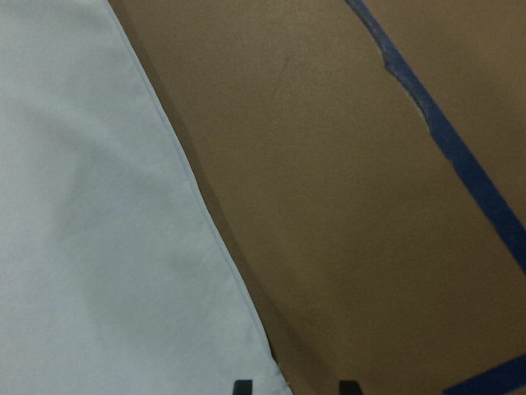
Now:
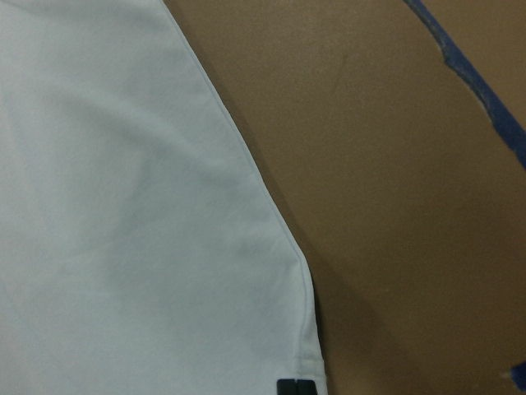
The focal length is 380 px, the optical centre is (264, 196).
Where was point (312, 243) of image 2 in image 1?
[245, 254]
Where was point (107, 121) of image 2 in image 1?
[44, 123]
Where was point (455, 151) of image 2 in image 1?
[392, 160]
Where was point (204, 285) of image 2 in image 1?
[134, 297]
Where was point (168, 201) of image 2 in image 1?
[101, 208]
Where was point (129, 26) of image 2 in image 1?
[72, 24]
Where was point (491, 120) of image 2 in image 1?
[429, 128]
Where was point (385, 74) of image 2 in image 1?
[326, 78]
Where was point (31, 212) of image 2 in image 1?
out of view
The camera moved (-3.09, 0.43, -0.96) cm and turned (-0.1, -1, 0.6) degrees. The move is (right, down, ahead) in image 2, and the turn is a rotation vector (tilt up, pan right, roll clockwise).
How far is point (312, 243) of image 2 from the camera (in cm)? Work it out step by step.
Same point in image 1: (245, 254)
Lens distortion: small
With the camera's turn undone = (245, 254) rotated by (0.1, 1, -0.6) degrees = (252, 253)
Disparity in x = 252 − 312 = -60 px
Pixels from centre = 252 − 264 = -12 px
Depth = (focal length × move right − pixels from centre × move ahead) ÷ disparity = (380 × (-3.09) − (-12) × (-0.96)) ÷ (-60) = (-1174.2 − 11.52) ÷ (-60) = -1185.72 ÷ (-60) = 19.8 cm
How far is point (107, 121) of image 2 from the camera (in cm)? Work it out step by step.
Same point in image 1: (44, 123)
Lens distortion: small
With the camera's turn undone = (44, 123) rotated by (0.1, 1, -0.6) degrees = (52, 125)
Disparity in x = 52 − 107 = -55 px
Pixels from centre = 52 − 264 = -212 px
Depth = (focal length × move right − pixels from centre × move ahead) ÷ disparity = (380 × (-3.09) − (-212) × (-0.96)) ÷ (-55) = (-1174.2 − 203.52) ÷ (-55) = -1377.72 ÷ (-55) = 25.0 cm
